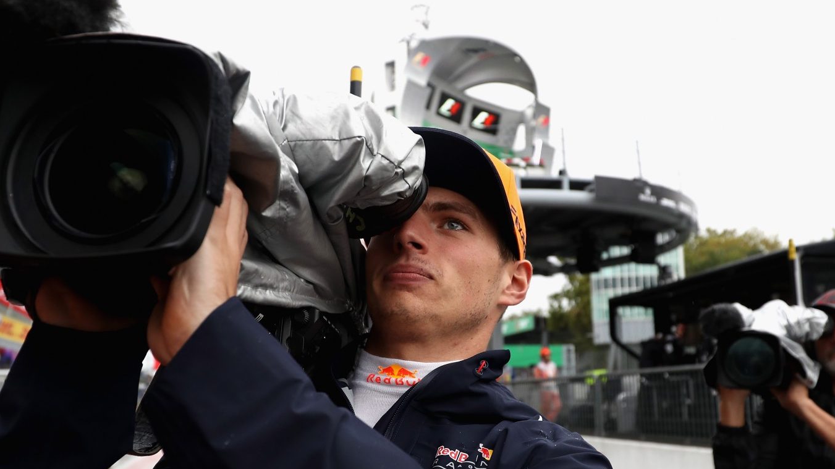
The straight-line distance between the camera body seen at (x=91, y=155) and the cameraman's cap seen at (x=476, y=181) is 0.591 metres.
The estimated distance from pixel (x=86, y=26) to pixel (x=57, y=167) is 0.108 metres.
In this image, the depth of the cameraman's cap seen at (x=476, y=181) is roughly 1.281 metres.
From the camera's viewpoint, the farther of pixel (x=86, y=26) and pixel (x=50, y=291) is pixel (x=50, y=291).
From where the picture was taken, pixel (x=336, y=119) is about 0.893 metres away.
The distance between the lens and the camera body seen at (x=91, y=155) is 0.791 metres.
